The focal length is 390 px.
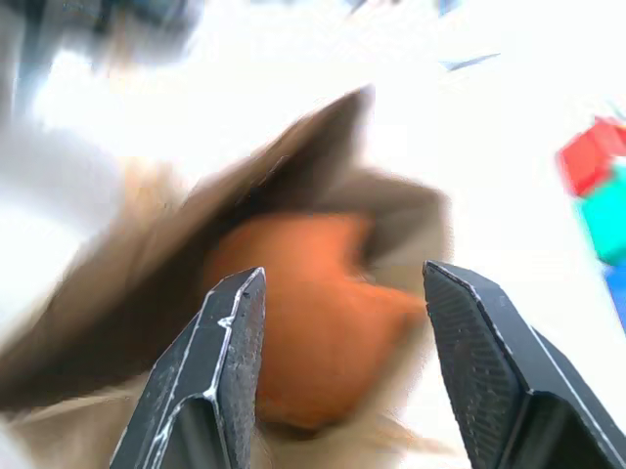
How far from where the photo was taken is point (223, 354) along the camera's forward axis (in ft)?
0.213

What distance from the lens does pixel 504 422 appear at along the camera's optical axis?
0.205ft

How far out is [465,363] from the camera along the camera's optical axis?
0.247ft

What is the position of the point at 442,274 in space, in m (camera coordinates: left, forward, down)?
(-0.031, 0.089, 0.009)

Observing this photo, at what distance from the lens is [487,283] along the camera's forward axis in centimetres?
7.8

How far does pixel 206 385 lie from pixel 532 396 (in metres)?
0.049

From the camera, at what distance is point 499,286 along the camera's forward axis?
3.04 inches

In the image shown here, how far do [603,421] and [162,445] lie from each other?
0.063 m

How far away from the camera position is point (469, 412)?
7.4cm

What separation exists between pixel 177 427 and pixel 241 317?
0.076ft

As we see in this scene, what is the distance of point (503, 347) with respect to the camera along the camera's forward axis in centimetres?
6.4

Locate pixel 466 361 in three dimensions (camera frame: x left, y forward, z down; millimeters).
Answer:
(-31, 75, 25)

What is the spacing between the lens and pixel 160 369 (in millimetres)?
64

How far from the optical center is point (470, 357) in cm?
7.3

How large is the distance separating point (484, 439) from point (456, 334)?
2.0 cm

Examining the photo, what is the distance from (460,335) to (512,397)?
0.018m

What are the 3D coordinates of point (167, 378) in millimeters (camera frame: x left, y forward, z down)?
(23, 62, 23)
